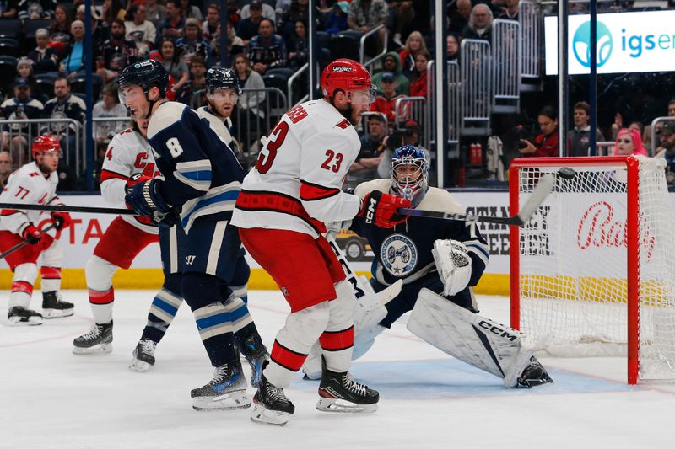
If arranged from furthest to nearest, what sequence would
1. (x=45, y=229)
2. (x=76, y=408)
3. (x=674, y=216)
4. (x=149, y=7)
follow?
(x=149, y=7) → (x=45, y=229) → (x=674, y=216) → (x=76, y=408)

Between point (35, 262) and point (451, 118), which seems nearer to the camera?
point (35, 262)

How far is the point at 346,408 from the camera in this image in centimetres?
652

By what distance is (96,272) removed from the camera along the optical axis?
9047mm

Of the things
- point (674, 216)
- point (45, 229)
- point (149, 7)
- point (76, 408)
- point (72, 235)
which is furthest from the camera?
point (149, 7)

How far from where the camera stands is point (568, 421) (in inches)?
247

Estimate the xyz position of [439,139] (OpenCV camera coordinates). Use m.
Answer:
(0.69, -0.58, 14.05)

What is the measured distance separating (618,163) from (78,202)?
7747 millimetres

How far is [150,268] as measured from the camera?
49.3ft

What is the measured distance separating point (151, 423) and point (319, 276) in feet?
2.31

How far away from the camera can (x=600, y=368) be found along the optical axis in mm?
8305

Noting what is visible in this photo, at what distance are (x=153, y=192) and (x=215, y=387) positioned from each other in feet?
2.17

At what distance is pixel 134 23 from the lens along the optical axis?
2031cm

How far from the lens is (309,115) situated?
610 cm

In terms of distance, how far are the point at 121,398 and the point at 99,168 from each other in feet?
30.2

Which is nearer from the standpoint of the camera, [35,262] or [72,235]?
[35,262]

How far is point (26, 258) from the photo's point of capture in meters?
11.5

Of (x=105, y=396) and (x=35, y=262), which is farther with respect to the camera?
(x=35, y=262)

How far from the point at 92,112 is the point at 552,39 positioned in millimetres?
3745

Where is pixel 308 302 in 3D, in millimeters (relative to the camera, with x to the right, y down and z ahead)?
(-85, 226, 6055)

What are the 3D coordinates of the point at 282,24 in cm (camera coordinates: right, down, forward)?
(-52, -187, 1942)

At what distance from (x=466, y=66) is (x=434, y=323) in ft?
29.4

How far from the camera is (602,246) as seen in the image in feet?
35.3
